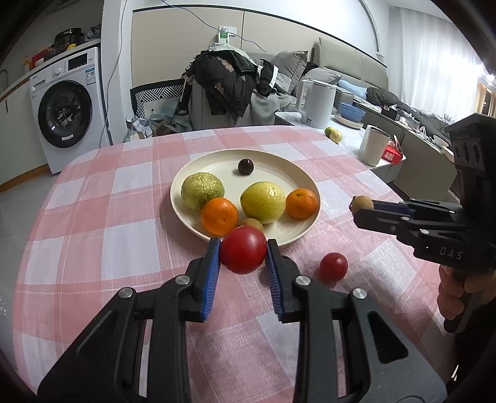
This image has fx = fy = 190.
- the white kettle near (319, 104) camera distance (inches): 32
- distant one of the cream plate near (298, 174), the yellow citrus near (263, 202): cream plate
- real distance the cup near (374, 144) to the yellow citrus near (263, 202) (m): 0.64
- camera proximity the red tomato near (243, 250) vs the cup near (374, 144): red tomato
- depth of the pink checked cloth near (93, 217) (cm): 22
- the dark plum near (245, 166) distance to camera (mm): 305
